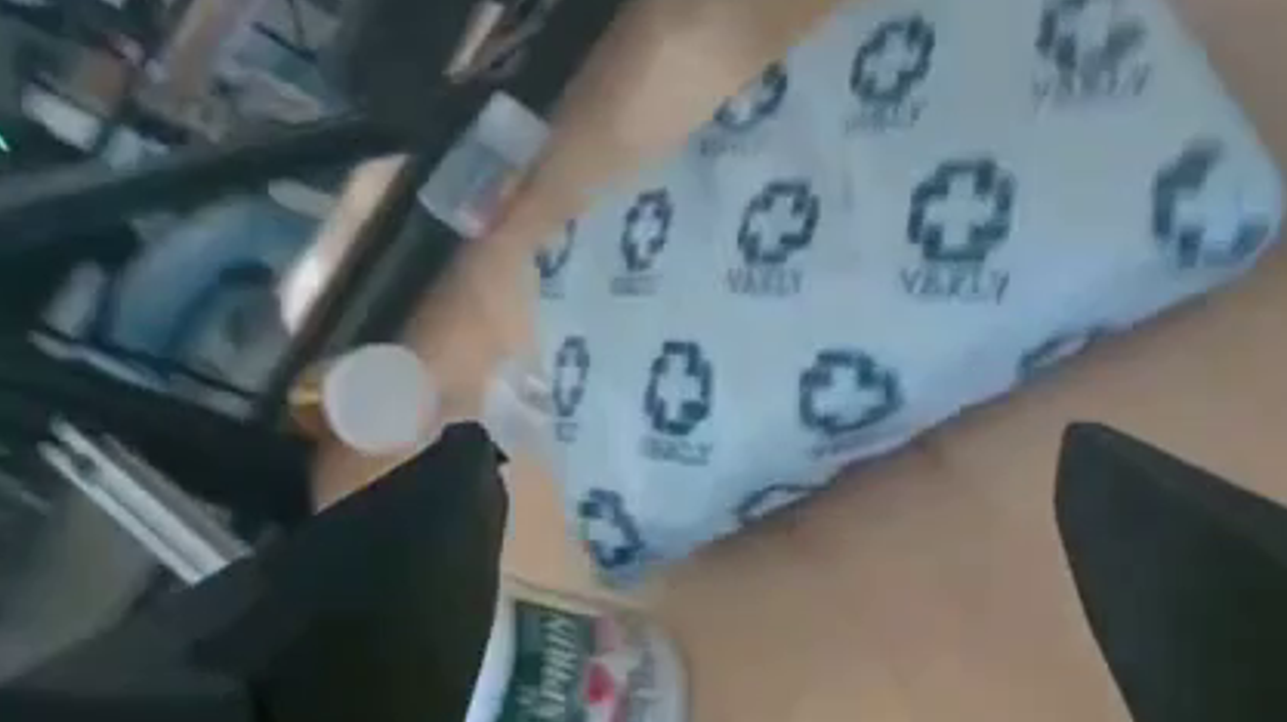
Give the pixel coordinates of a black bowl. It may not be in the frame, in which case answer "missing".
missing

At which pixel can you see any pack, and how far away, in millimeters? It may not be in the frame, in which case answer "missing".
[915, 307], 210 mm

